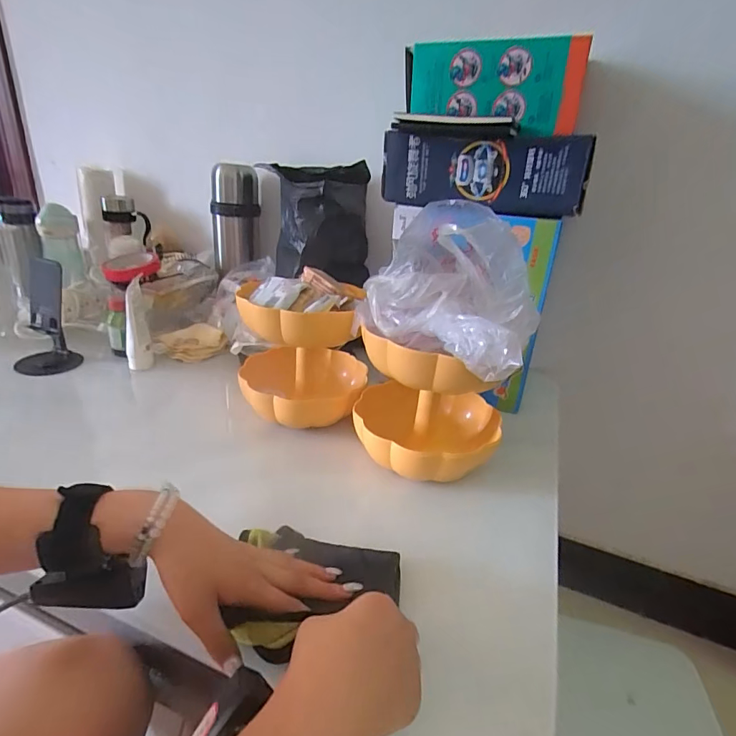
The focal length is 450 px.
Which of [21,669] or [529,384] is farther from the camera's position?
[529,384]

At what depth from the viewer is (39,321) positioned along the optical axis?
2.320ft

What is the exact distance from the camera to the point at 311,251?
0.778 m

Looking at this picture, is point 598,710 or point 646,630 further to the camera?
point 646,630

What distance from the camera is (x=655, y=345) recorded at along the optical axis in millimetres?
800

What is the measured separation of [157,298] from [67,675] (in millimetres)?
648

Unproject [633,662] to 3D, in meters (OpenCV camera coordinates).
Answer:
(0.476, 0.529, 0.805)

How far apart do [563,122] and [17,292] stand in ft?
3.243

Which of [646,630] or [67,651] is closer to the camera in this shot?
[67,651]

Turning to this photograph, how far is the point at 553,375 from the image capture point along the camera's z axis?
2.841 ft

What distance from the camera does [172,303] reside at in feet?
2.729

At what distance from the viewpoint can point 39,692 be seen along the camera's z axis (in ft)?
0.992

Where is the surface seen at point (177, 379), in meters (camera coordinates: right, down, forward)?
(-0.338, 0.021, 0.796)

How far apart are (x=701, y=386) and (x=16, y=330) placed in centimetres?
117.7

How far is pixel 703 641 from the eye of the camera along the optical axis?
2.831 feet

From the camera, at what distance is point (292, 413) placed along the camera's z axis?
0.585 m

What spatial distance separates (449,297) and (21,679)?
1.462 feet

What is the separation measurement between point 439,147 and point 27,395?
807mm

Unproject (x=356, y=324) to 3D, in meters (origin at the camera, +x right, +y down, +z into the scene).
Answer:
(-0.013, -0.051, 0.529)

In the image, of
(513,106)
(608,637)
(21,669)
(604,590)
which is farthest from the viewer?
(604,590)

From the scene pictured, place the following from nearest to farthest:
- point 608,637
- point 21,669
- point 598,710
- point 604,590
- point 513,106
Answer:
1. point 21,669
2. point 513,106
3. point 598,710
4. point 608,637
5. point 604,590

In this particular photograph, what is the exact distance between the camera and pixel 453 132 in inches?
22.34

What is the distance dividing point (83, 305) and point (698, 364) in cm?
113.4
